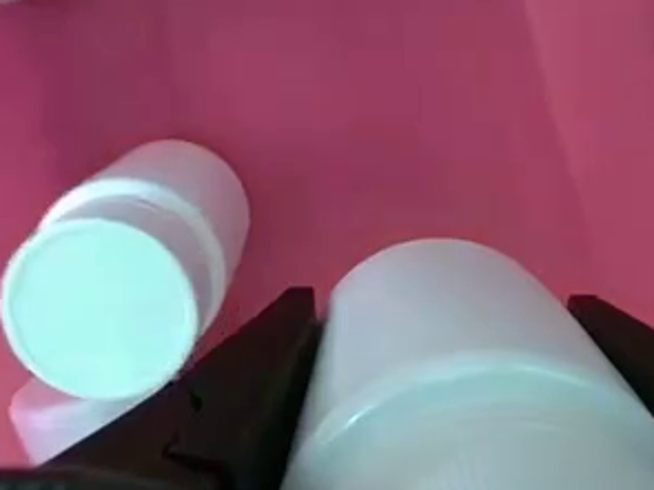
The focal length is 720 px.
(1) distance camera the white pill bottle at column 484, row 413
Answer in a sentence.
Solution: The range from the camera to the white pill bottle at column 484, row 413 is 60 mm.
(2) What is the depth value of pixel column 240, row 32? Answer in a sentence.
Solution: The z-distance from the camera to pixel column 240, row 32 is 191 mm.
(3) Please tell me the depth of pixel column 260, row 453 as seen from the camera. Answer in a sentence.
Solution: Pixel column 260, row 453 sits 70 mm from the camera.
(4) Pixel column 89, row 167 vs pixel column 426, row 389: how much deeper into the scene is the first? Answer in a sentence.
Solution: The difference in camera distance, pixel column 89, row 167 minus pixel column 426, row 389, is 139 mm.
